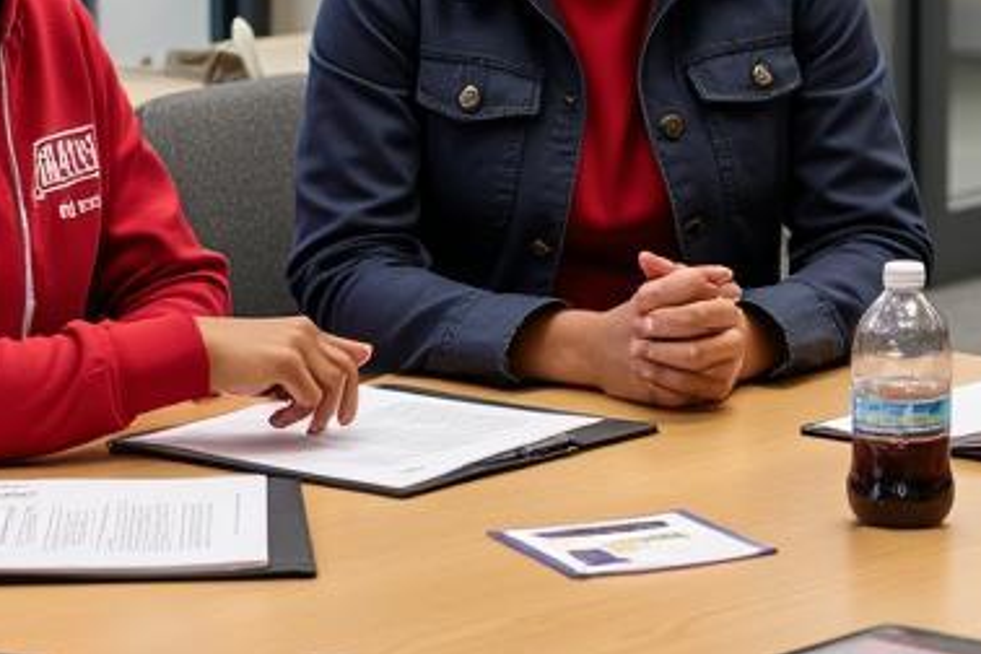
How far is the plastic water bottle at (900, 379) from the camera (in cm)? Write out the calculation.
Opposite edges: (901, 260), (900, 530)
True size ≈ 19.0 cm
Apparent size = √((901 - 900)² + (530 - 260)²) = 270 px
Focal length ≈ 3600 px
Distance = focal length × true size / apparent size = 3600 × 19.0 / 270 = 253.3 cm
